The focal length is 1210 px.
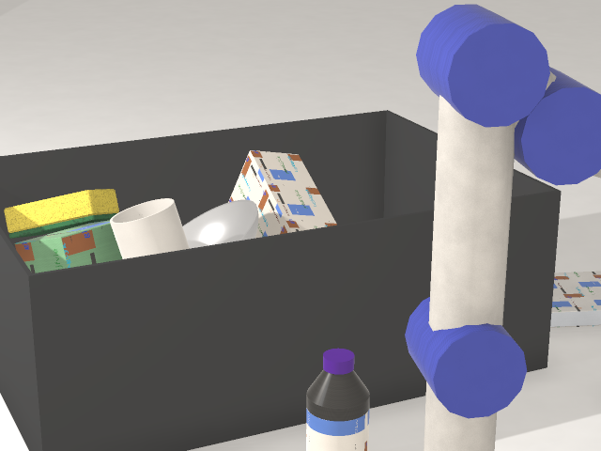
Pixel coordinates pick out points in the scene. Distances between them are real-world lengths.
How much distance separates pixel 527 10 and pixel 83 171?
8.177ft

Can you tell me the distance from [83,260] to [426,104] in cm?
143.9

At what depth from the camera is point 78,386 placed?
1.171 metres

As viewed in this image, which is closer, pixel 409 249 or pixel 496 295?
pixel 496 295

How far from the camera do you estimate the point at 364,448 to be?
1.169 metres

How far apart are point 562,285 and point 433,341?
0.658m

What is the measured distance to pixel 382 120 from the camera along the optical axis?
1690mm

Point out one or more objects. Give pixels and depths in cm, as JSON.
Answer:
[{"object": "bottle", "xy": [337, 406], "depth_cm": 113.9}]

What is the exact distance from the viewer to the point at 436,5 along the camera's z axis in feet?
12.575

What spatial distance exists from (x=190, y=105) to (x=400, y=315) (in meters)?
1.389

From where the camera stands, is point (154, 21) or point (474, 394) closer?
point (474, 394)

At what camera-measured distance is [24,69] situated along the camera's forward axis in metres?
2.947

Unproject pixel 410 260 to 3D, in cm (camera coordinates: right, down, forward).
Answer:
(11.8, 3.8, 129.4)

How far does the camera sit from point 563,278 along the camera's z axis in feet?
5.347

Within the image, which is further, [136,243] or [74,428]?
[136,243]

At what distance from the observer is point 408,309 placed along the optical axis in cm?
131.3

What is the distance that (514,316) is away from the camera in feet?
4.530

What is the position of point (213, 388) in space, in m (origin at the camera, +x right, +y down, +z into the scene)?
(-0.089, 0.167, 1.238)
